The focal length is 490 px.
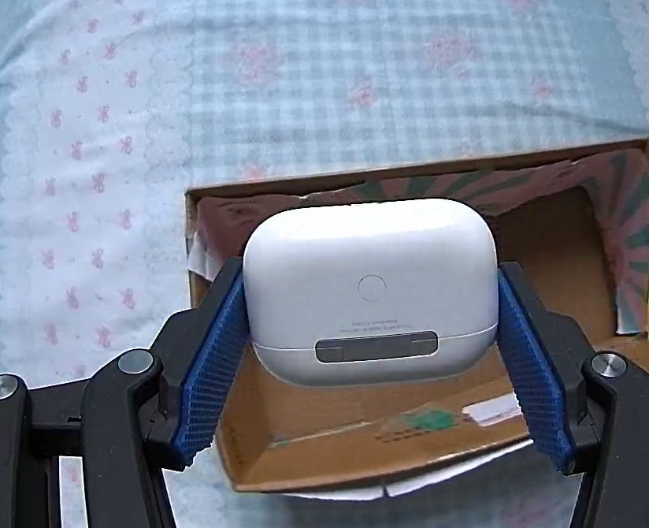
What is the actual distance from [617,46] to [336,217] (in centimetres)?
45.6

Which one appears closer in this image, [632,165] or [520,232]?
[632,165]

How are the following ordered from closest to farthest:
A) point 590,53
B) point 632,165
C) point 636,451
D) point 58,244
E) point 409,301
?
point 636,451
point 409,301
point 632,165
point 58,244
point 590,53

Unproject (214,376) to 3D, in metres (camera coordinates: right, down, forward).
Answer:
(-0.022, 0.023, 0.093)

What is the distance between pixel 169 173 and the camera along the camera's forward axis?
14.28 inches

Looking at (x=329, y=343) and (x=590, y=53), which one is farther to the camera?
(x=590, y=53)

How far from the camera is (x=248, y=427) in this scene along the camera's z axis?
29.6 cm

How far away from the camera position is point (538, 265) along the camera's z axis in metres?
0.36

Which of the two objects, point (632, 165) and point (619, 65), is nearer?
point (632, 165)

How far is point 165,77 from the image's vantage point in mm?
371

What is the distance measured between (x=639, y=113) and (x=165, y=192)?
438 millimetres

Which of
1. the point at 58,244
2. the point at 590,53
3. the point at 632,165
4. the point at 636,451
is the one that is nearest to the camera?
the point at 636,451

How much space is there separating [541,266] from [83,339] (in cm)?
36.5

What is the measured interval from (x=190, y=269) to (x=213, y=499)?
19.7cm

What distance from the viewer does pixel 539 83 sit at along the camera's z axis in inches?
14.97

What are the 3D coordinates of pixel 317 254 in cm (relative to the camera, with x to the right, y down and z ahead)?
(-0.2, -0.2, 10.2)

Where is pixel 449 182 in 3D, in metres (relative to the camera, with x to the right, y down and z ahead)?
(0.078, -0.050, 0.293)

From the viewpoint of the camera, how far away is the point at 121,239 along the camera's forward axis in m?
0.35

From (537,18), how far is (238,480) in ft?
1.49

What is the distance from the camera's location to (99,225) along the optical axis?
35.5 centimetres

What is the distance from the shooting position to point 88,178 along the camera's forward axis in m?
0.36

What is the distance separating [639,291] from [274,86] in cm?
33.6

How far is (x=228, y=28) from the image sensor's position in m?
0.38
